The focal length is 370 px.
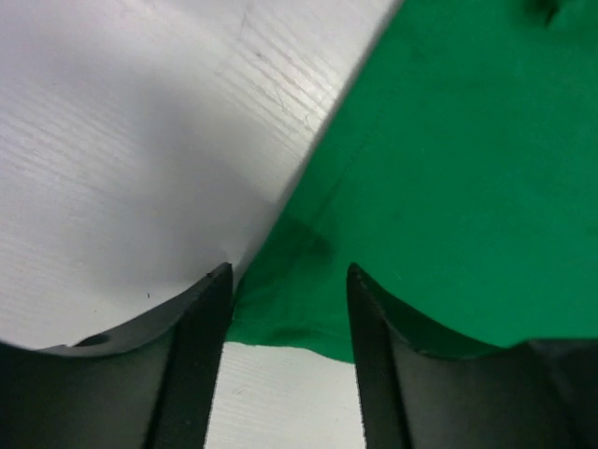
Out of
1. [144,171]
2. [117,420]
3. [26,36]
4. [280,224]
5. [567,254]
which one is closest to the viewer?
[117,420]

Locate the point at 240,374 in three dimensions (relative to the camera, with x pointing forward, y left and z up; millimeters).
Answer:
(175, 31, -71)

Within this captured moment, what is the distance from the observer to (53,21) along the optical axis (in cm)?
10.2

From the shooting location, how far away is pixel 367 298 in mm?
108

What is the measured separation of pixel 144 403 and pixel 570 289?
0.240 m

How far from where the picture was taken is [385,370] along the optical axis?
0.081 m

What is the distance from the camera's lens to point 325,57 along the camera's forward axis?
0.416 ft

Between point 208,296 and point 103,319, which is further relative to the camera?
point 103,319

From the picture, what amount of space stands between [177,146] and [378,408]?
0.102 metres

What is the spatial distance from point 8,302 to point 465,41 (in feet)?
0.640

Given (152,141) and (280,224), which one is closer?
(152,141)

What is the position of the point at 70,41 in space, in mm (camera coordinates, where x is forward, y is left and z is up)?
(105, 68, 54)

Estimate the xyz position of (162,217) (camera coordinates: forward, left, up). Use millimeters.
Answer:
(134, 53, 4)

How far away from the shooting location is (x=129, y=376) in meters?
0.063

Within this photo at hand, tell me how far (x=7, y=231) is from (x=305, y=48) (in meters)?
0.118

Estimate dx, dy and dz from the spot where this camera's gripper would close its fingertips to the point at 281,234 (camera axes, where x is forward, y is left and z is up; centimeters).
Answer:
(0.2, 0.1, 2.2)

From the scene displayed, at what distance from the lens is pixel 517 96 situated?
0.153 m

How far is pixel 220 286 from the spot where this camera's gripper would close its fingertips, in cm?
3.0

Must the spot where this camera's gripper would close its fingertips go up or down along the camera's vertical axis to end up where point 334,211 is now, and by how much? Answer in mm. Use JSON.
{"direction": "up", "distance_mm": 31}

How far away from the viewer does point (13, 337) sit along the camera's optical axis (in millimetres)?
137

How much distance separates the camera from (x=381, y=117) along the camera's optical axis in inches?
5.55

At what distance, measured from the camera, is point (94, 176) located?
122 millimetres

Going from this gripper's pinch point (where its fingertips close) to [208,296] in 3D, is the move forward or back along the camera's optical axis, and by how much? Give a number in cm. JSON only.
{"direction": "back", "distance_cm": 3.5}

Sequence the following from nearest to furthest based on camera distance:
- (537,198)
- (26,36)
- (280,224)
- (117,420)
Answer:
(117,420), (26,36), (280,224), (537,198)

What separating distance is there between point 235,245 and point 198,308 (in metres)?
0.048

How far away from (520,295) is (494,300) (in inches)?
0.71

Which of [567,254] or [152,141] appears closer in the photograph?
[152,141]
